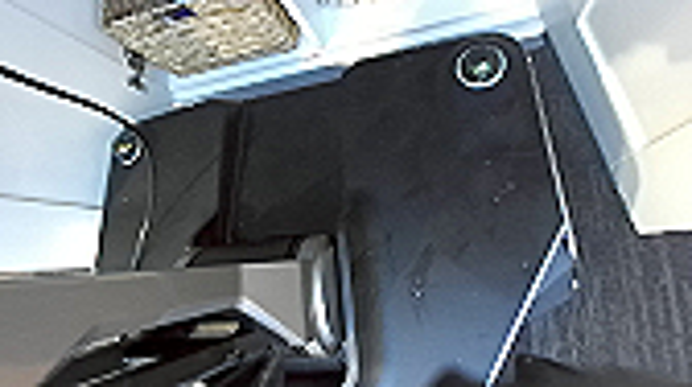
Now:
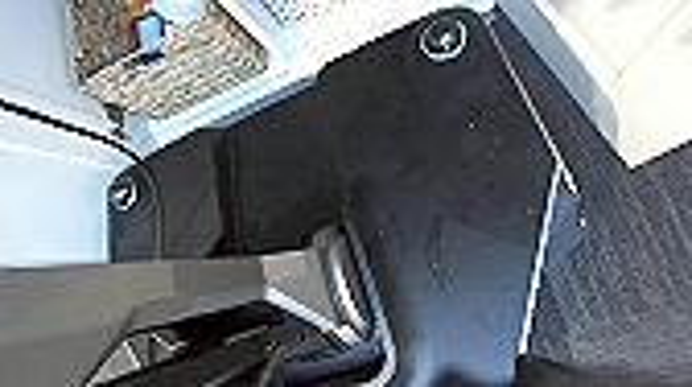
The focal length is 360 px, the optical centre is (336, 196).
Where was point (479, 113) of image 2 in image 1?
[498, 153]
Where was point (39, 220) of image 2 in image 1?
[41, 157]
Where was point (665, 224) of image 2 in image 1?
[658, 295]
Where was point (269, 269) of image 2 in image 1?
[248, 279]
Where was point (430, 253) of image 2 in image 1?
[414, 283]
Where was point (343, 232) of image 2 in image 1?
[333, 243]
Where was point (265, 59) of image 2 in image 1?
[297, 38]
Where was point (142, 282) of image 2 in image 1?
[107, 294]
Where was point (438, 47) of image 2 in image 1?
[472, 74]
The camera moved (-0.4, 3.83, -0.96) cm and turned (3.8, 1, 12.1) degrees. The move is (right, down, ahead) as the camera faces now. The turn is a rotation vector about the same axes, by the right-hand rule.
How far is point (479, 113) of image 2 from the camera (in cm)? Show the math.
Match in image 1: (498, 153)
Lens distortion: small
Without the rotation = (498, 153) rotated by (-3.8, -1, -12.1) degrees = (479, 145)
Shift in y = 145 - 113 = 32 px
Pixels from centre = 145 - 196 = -51 px
Depth = (focal length × move down - pixels from centre × move ahead) / shift = (360 × 3.83 - (-51) × (-0.96)) / 32 = (1378.8 - 48.96) / 32 = 1329.84 / 32 = 41.6 cm
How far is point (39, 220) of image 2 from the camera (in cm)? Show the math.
Match in image 1: (41, 157)
Lens distortion: small
Without the rotation = (41, 157) rotated by (-3.8, -1, -12.1) degrees = (31, 245)
Shift in y = 245 - 220 = 25 px
Pixels from centre = 245 - 196 = 49 px
Depth = (focal length × move down - pixels from centre × move ahead) / shift = (360 × 3.83 - 49 × (-0.96)) / 25 = (1378.8 - (-47.04)) / 25 = 1425.84 / 25 = 57.0 cm
